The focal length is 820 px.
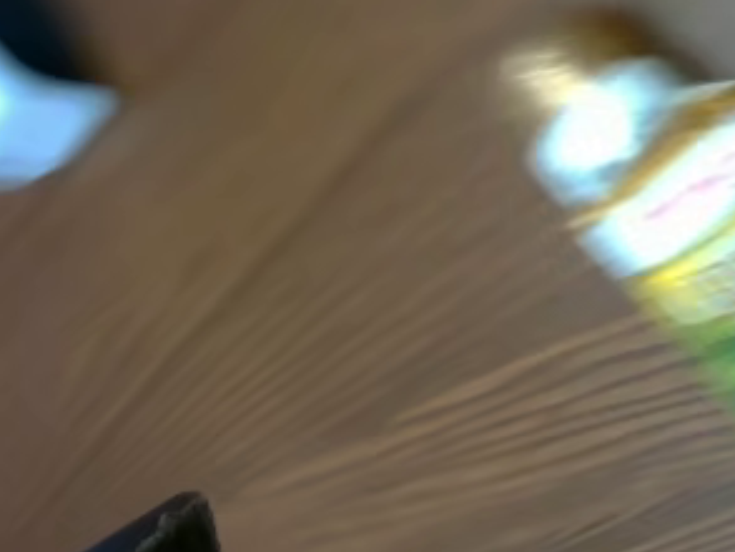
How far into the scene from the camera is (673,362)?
0.943ft

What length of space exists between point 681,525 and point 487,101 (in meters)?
0.181

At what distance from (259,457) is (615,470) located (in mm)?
209

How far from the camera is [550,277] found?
313 mm

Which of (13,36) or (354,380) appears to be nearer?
(354,380)

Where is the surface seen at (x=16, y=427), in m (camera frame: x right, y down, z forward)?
(-0.234, 0.103, 0.617)

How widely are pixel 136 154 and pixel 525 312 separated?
241 mm

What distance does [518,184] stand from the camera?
31.3 centimetres

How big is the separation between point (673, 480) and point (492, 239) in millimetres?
118

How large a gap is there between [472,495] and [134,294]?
0.233 m

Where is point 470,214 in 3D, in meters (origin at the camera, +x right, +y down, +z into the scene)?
(0.043, -0.025, 0.331)

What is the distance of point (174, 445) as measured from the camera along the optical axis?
0.504m

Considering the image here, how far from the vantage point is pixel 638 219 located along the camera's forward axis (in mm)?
200

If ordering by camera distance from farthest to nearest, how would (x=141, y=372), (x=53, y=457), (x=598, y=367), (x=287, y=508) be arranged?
(x=53, y=457)
(x=141, y=372)
(x=287, y=508)
(x=598, y=367)

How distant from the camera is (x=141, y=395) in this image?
1.679ft

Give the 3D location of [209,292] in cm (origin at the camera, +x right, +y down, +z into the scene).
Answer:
(-7.9, 0.8, 45.0)

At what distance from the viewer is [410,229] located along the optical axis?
13.89 inches

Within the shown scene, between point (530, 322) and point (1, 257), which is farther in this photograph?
point (1, 257)

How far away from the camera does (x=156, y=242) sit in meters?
0.467

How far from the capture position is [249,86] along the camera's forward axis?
1.294 feet

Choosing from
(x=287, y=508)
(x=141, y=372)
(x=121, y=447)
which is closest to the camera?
(x=287, y=508)

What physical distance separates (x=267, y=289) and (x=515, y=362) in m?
0.142

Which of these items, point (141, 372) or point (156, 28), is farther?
point (141, 372)
